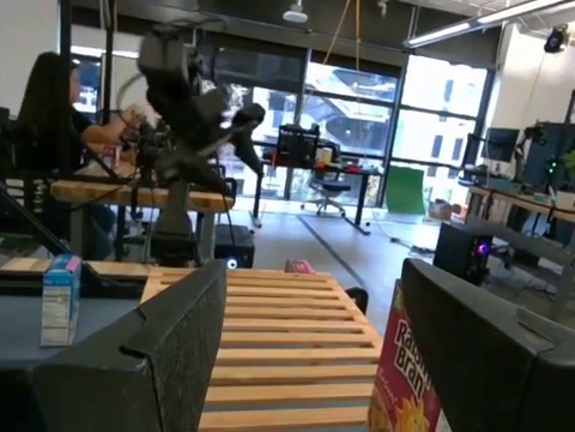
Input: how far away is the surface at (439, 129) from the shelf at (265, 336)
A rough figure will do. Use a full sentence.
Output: The 3D distance between the shelf at (265, 336) and the surface at (439, 129) comes to 519 centimetres.
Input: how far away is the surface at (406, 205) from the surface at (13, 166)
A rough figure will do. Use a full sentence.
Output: The 3D distance between the surface at (13, 166) and the surface at (406, 205) comes to 425 centimetres.
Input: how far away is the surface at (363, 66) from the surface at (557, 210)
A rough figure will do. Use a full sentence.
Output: The 3D distance between the surface at (557, 210) and the surface at (363, 66) comes to 324 centimetres.
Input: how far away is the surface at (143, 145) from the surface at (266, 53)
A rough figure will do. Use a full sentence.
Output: The 3D distance between the surface at (266, 53) and the surface at (143, 145) comes to 326 centimetres.
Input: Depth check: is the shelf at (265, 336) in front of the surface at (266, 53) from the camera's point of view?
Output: yes
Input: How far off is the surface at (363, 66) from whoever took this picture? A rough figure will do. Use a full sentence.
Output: Measured from the camera, the surface at (363, 66) is 489 centimetres away.
